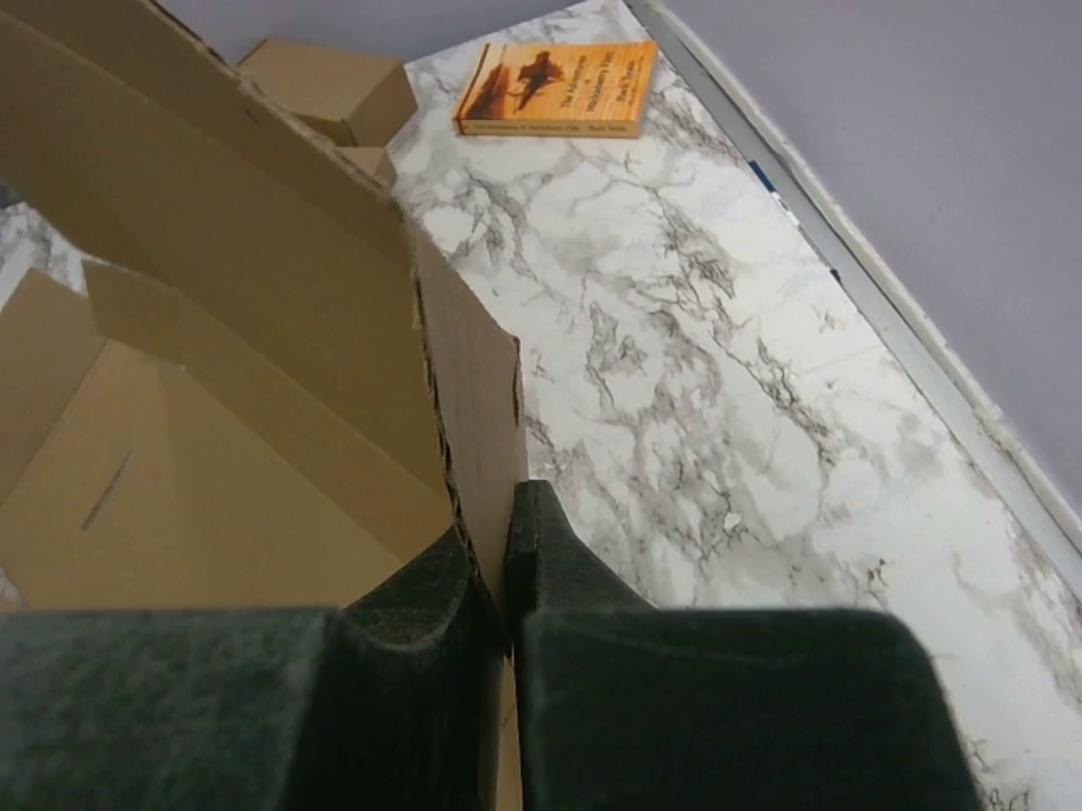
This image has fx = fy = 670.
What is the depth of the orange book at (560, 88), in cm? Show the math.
Physical size ≈ 17.4 cm
Opposite edges: (465, 88), (648, 88)
Apparent size = 648 − 465 = 183 px
Depth = focal length × physical size / apparent size = 670 × 17.4 / 183 = 63.7 cm
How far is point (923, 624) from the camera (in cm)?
34.9
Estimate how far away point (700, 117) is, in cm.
58.4
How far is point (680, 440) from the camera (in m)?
0.428
